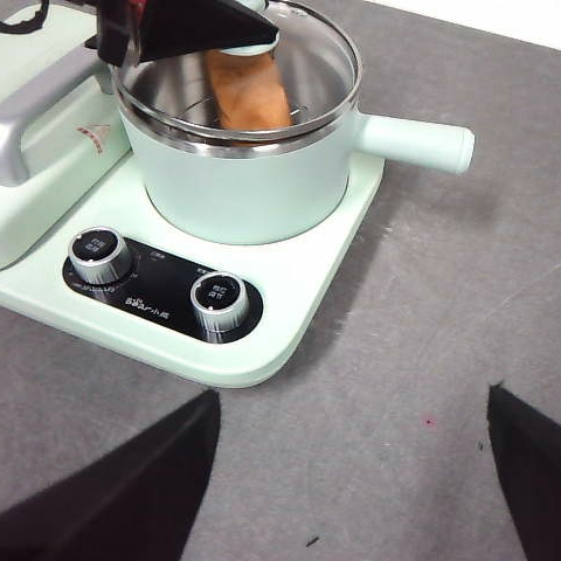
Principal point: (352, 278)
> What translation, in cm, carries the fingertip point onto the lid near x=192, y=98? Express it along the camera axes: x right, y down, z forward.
(-11.9, -16.1, 26.4)
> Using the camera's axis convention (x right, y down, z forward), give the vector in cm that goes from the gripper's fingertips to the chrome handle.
(-21.0, -12.2, 19.5)
